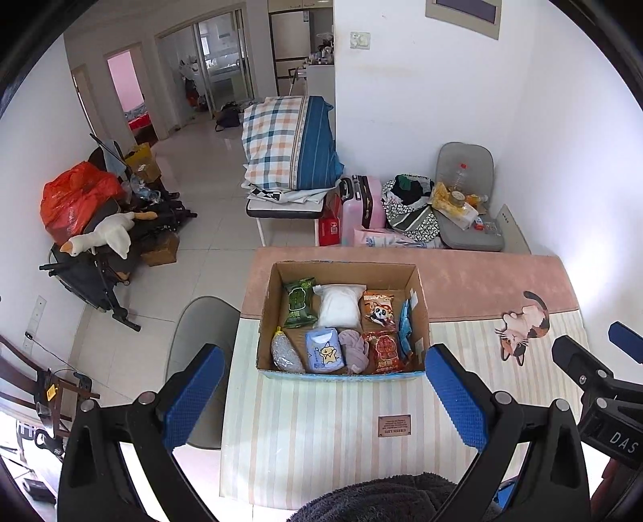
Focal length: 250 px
Q: Give me the range from the camera to the spot at pixel 300,465.
A: 65 centimeters
B: 24 centimeters
C: 40 centimeters
D: 15 centimeters
A: C: 40 centimeters
Q: Give me the range from the camera to the striped woven cloth mat located at 322,434.
A: 181 centimeters
B: 44 centimeters
C: 368 centimeters
D: 89 centimeters
A: B: 44 centimeters
Q: Give me the range from the camera to the matt brown cardboard box located at 422,305.
A: 49 centimeters
B: 85 centimeters
C: 28 centimeters
D: 16 centimeters
A: A: 49 centimeters
Q: Give me the range from the camera to the spot at pixel 264,147.
A: 243 centimeters
B: 166 centimeters
C: 77 centimeters
D: 113 centimeters
A: D: 113 centimeters
Q: Give me the range from the camera to the spot at pixel 269,359.
A: 49 centimeters
B: 28 centimeters
A: A: 49 centimeters
Q: Give me the range from the camera to the spot at pixel 432,143.
A: 110 centimeters
B: 63 centimeters
C: 338 centimeters
D: 193 centimeters
A: A: 110 centimeters
